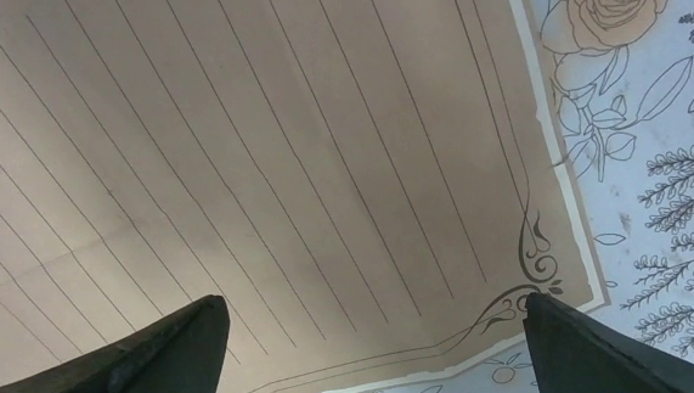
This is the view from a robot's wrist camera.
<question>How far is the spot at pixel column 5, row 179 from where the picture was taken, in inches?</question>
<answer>Depth: 6.6 inches.</answer>
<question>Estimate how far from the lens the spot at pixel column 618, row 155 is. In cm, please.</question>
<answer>Maybe 15.4 centimeters.</answer>
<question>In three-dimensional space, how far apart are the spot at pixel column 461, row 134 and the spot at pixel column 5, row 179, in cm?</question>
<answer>Estimated: 14.0 centimeters.</answer>
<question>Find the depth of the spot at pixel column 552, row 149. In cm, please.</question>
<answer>Depth: 15.5 centimeters.</answer>
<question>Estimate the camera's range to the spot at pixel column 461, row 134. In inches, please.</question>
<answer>The camera is 6.1 inches from the spot at pixel column 461, row 134.</answer>
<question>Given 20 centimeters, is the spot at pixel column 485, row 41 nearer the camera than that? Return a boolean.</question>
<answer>True</answer>
